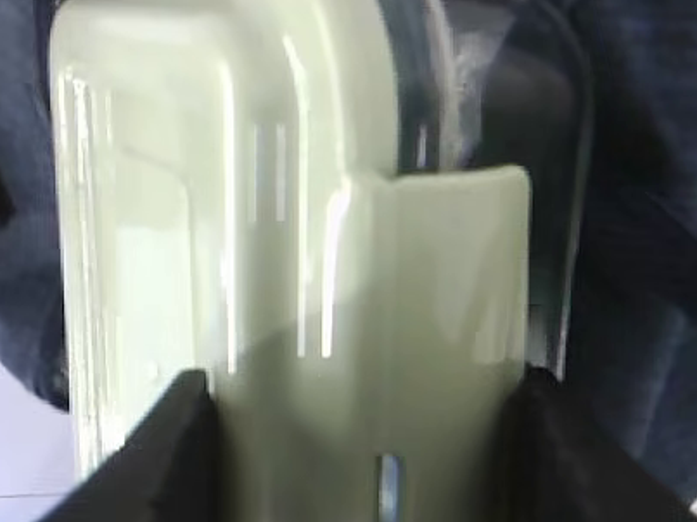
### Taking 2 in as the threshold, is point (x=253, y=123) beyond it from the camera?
Yes

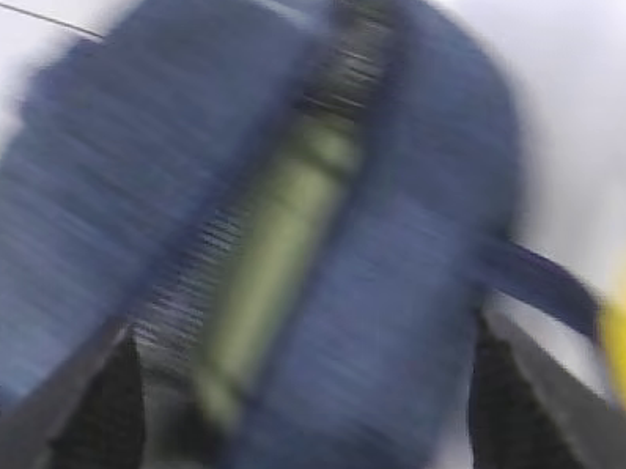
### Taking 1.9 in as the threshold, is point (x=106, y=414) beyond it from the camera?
Yes

